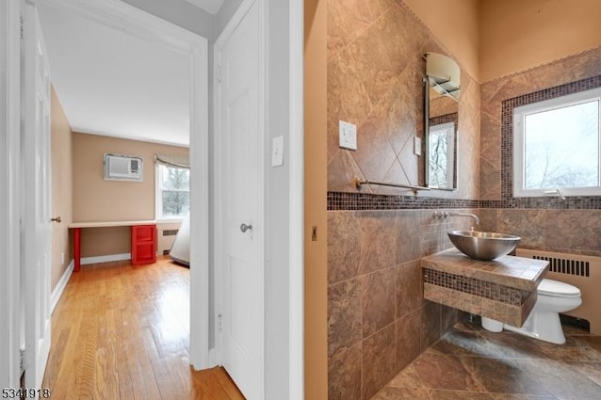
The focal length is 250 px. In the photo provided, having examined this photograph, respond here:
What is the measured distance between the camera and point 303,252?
3.33ft

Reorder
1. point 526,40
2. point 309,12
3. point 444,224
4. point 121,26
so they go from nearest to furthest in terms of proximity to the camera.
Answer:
point 309,12, point 121,26, point 444,224, point 526,40

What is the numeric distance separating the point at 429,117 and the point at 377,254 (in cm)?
109

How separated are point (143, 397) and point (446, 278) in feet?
6.31

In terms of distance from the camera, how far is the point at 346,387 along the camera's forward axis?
120 cm

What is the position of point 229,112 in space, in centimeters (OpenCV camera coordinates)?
(-45, -56, 161)

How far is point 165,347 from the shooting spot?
74.8 inches

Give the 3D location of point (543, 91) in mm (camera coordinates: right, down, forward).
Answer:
(2140, -957, 2228)

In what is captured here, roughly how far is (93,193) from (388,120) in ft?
16.9

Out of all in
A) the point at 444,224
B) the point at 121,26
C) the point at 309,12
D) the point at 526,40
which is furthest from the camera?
the point at 526,40

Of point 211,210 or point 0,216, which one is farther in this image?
point 211,210

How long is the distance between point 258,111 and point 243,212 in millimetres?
552

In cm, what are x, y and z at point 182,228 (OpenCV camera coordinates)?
(-219, 52, 468)

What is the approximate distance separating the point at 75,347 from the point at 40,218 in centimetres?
106

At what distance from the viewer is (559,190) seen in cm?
216

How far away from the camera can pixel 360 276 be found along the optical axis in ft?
4.18

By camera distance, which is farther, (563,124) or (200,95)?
(563,124)

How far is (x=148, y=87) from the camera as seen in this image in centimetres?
280

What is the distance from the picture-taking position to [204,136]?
1.67 m

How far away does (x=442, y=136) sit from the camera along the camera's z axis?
6.32 feet

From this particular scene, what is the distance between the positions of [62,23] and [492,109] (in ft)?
12.0

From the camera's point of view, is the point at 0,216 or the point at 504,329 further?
the point at 504,329

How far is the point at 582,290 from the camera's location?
79.5 inches
